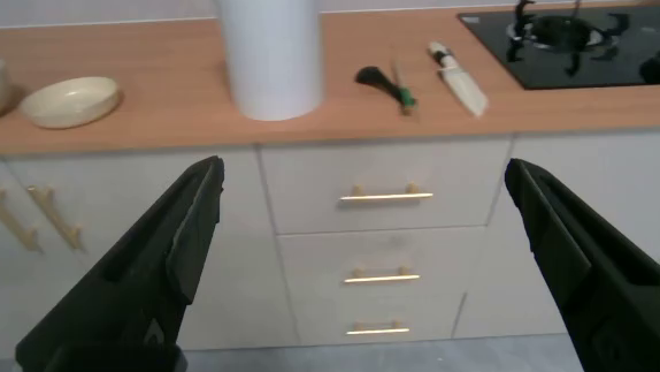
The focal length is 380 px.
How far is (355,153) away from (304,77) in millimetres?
131

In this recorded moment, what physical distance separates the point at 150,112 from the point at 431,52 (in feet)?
1.66

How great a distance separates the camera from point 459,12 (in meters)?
0.90

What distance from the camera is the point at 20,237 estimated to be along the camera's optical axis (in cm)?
66.6

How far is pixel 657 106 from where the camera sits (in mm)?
542

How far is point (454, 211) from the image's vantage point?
65.2cm

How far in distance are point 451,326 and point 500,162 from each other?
53.2cm

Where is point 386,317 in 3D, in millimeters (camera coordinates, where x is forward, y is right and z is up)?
(892, 136, -308)

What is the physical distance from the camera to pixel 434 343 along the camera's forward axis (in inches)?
39.89

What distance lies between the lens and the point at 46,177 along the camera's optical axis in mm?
584

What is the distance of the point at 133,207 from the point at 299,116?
1.059ft

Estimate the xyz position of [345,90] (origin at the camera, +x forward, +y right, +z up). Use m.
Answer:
(0.595, 0.026, 0.152)

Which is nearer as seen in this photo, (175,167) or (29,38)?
(175,167)

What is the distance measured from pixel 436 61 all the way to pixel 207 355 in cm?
94.5

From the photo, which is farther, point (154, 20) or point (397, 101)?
point (154, 20)

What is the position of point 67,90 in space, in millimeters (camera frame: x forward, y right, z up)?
(611, -421, 154)

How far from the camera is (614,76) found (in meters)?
0.60

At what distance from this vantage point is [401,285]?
80.0 cm

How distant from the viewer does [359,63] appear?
0.67m

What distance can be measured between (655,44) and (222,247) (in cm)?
90.5

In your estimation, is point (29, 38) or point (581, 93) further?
point (29, 38)
